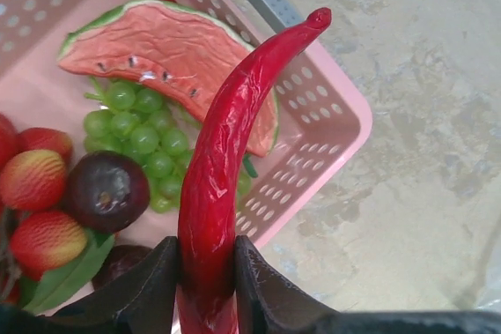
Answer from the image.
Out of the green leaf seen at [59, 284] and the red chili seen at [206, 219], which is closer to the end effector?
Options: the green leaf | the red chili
the red chili
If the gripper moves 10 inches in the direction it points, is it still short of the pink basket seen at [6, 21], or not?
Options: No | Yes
No
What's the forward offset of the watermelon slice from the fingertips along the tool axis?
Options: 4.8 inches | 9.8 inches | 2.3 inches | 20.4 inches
4.8 inches
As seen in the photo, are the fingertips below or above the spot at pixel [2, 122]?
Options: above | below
below
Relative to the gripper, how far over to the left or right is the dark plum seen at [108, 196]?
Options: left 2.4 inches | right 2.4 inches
left 2.4 inches
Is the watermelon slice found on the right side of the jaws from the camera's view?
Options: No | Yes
No
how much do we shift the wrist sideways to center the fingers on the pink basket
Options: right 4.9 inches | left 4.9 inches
left 4.9 inches
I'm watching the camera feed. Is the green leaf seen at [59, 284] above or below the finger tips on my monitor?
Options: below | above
below
